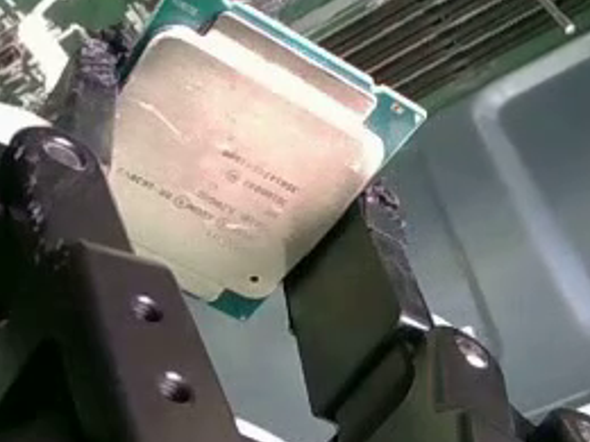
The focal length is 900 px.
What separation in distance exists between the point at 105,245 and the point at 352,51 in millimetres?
228

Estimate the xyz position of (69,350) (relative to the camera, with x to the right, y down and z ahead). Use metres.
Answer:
(-0.021, 0.012, 0.082)

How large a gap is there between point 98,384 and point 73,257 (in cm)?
1.7

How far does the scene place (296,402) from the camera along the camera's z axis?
0.872 feet

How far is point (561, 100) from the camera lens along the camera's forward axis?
1.020ft

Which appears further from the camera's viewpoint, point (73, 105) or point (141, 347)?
point (73, 105)

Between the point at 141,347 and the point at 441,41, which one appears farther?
the point at 441,41

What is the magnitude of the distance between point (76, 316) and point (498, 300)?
0.628 ft

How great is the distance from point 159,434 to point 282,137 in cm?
7.5

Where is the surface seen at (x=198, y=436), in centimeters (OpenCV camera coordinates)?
(-0.8, 1.8, 7.5)

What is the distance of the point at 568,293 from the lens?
249 millimetres

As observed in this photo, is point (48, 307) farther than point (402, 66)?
No

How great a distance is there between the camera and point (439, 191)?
0.304 meters

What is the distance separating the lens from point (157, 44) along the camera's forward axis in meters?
0.135

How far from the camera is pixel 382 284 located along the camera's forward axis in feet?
0.442

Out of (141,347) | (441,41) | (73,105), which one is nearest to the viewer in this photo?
(141,347)

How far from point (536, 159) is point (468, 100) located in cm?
4.2

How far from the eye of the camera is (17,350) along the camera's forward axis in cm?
9.2

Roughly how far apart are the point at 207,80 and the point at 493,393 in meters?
0.060

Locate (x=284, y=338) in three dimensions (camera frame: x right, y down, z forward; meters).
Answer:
(-0.004, 0.037, 0.288)

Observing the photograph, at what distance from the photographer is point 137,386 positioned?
0.076 metres

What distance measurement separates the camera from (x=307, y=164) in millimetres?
143

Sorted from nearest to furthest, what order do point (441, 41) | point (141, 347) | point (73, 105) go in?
1. point (141, 347)
2. point (73, 105)
3. point (441, 41)
